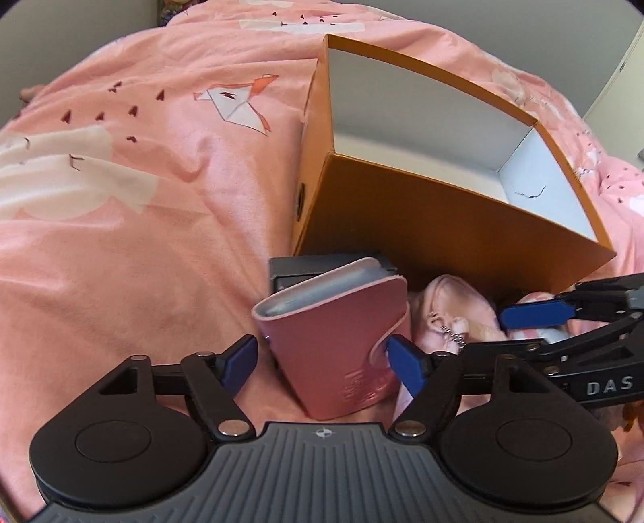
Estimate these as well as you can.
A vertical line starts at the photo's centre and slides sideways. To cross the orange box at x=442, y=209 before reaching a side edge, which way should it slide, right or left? right
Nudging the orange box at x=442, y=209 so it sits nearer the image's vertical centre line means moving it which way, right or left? left
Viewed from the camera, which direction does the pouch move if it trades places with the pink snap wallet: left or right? left
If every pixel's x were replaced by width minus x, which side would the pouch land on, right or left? left
